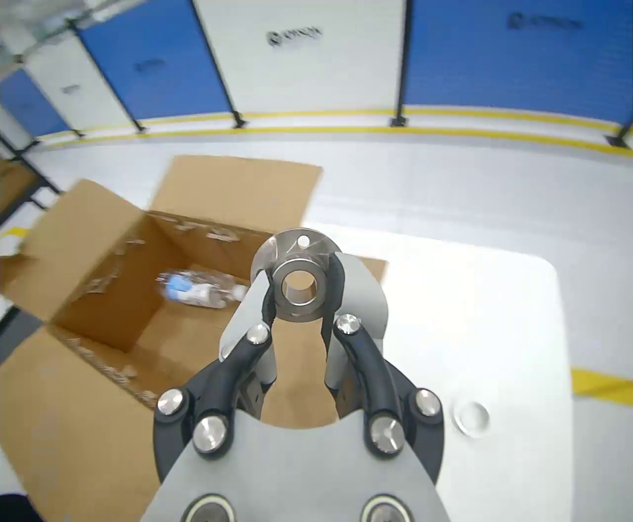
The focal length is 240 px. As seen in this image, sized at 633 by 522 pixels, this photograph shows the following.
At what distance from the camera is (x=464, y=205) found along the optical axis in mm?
1310

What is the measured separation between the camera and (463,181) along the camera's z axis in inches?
55.39

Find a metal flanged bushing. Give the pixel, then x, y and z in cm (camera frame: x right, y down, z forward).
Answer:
(317,247), at (0.2, -0.9, 14.8)

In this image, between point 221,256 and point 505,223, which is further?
point 505,223

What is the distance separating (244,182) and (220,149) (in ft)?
6.792

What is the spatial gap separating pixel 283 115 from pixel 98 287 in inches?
89.59

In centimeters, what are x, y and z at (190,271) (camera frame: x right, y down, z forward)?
(-24.9, 1.7, 48.0)

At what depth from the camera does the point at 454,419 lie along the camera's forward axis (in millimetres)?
308

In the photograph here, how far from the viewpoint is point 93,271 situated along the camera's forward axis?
1.182ft

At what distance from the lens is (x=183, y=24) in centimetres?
157.4

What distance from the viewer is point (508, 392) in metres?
0.313

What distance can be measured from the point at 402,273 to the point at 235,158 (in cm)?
35.8

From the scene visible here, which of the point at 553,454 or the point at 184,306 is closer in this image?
the point at 553,454

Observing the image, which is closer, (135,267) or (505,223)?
(135,267)

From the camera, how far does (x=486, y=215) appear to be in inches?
49.28

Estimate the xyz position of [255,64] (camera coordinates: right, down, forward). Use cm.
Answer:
(-48.2, -166.3, 187.6)

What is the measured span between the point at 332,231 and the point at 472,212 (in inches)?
44.87

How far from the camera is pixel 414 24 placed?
135.0cm
